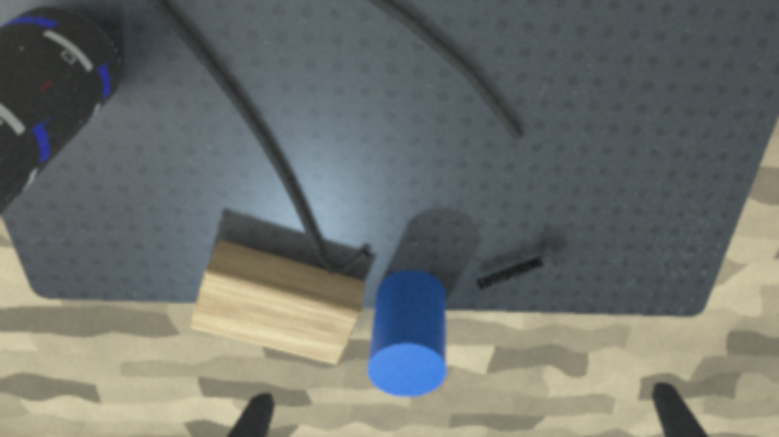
**does the gripper need to shift left to line up with the bolt**
nope

**Is the gripper more to the left than the cylinder @ (408, 334) is?**
nope

**Compute the distance along the gripper's forward axis from the finger tips to the point at (563, 74). Measure in cm. A rough figure will do.**
25

**Sideways move to line up with the block @ (278, 304), please. Measure in cm. A rough figure will do.**
left by 11

